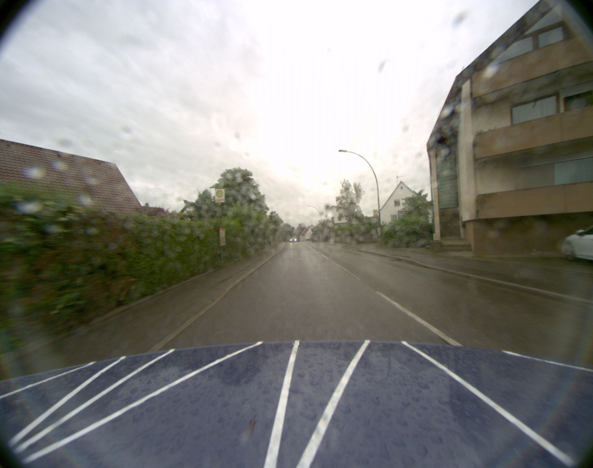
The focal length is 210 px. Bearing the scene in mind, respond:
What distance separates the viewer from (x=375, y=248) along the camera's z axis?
20.0 meters

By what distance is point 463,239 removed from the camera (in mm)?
14432

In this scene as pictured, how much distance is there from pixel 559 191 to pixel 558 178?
1843mm

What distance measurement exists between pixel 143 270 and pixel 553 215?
13.8 meters

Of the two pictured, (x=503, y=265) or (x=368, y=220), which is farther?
(x=368, y=220)

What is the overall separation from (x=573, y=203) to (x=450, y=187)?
26.8ft

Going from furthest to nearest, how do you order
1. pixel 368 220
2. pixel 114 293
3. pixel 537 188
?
pixel 368 220 > pixel 537 188 > pixel 114 293

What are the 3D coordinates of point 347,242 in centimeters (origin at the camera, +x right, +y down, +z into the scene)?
(754, 86, 3128)

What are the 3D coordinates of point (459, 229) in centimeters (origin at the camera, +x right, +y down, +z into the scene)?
(1180, -48, 1522)

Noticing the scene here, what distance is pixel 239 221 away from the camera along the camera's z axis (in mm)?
14136

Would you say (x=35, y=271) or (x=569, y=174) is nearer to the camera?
(x=35, y=271)

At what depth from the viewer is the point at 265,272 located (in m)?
9.63

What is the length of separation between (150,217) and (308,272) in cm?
658

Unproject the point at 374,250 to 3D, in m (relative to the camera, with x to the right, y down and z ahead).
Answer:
(6.73, 1.24, 18.33)

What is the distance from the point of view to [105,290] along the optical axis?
3.85 meters

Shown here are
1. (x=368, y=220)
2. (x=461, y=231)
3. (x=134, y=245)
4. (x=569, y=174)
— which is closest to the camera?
(x=134, y=245)

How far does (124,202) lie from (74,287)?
52.1 ft

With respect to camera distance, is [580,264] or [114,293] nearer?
[114,293]

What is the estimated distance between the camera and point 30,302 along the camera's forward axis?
2.84 meters

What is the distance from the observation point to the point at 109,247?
12.8ft

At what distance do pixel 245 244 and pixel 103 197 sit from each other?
35.9 ft

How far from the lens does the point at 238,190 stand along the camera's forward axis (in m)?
27.7

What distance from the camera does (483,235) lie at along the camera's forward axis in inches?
392
